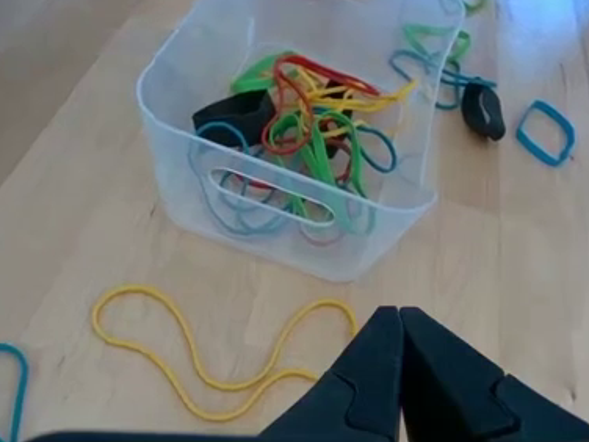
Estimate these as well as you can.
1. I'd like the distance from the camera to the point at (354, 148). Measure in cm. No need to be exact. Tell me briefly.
30 cm.
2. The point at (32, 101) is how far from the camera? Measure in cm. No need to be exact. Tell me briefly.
31 cm.
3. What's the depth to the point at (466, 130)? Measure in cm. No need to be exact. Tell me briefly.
That's 37 cm.
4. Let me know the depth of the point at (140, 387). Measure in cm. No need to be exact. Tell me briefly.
Approximately 23 cm.
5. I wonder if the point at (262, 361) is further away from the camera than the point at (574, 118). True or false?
false
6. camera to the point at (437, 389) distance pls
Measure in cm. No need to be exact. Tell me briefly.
Close to 7 cm.
